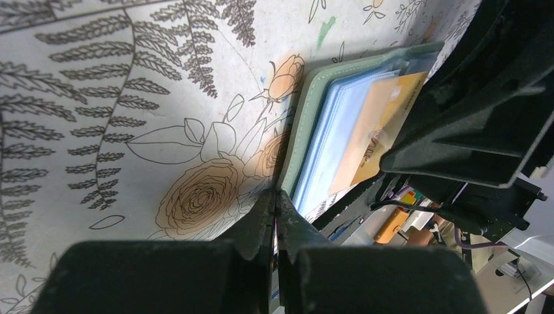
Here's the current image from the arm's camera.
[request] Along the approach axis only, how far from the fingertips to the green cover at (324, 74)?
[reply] 1.8 cm
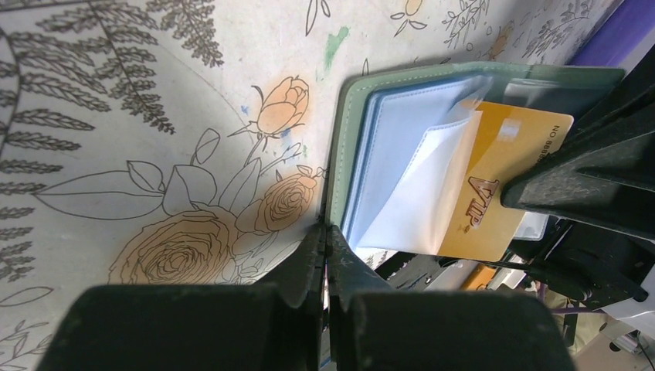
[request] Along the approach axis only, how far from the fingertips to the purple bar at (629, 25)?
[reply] 20.6 cm
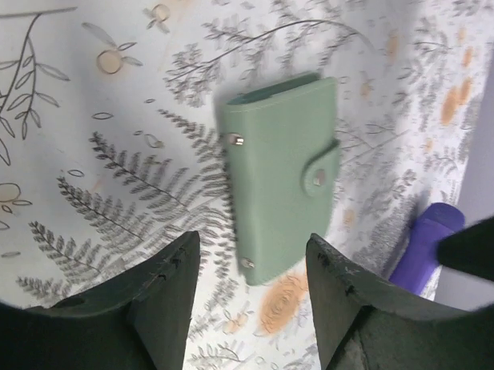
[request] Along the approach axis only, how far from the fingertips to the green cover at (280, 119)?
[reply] 5.4 cm
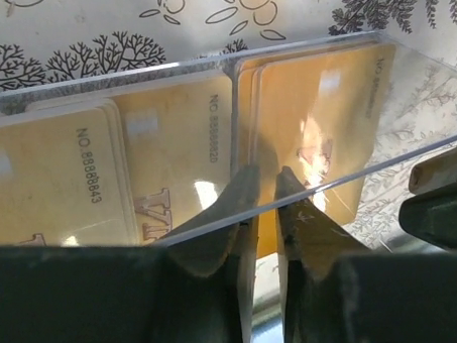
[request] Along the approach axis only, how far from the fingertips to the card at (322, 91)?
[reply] 2.3 cm
